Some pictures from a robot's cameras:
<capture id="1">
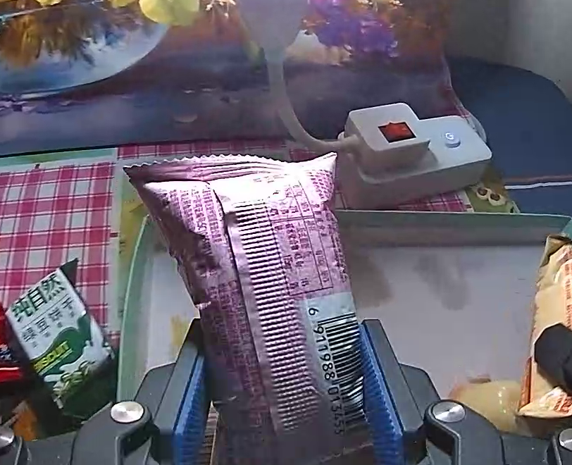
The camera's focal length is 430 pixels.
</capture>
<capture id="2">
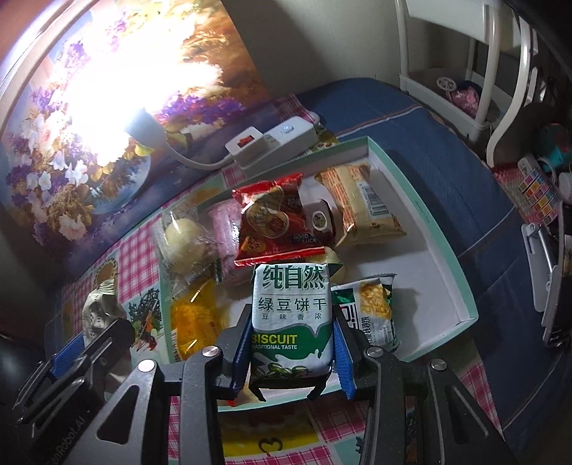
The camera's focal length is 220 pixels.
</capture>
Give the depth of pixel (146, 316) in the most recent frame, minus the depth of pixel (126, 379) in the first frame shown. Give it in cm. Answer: 7.2 centimetres
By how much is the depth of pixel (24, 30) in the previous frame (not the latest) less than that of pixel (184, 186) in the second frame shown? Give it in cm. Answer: 9.7 centimetres
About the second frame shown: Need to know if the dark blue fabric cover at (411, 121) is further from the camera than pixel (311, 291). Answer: yes
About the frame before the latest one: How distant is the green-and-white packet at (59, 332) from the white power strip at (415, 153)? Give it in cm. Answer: 23.0 centimetres
